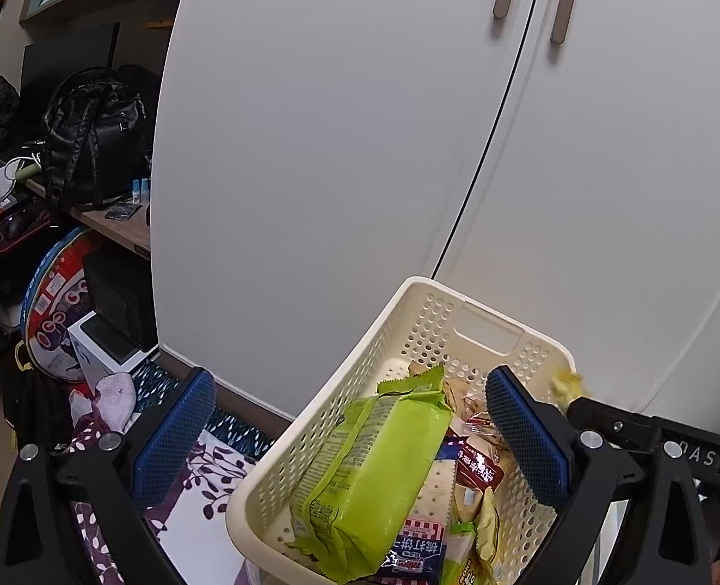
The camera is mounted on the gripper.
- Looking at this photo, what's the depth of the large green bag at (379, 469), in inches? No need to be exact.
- I'd estimate 6 inches.
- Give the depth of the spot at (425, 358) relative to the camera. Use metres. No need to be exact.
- The camera is 0.36 metres from the spot at (425, 358).
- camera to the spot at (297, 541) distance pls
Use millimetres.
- I'd say 171 millimetres.
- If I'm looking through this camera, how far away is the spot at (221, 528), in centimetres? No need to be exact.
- Close to 45 centimetres.
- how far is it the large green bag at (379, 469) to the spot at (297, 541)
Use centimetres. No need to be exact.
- My estimate is 8 centimetres.
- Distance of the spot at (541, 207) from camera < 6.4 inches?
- No
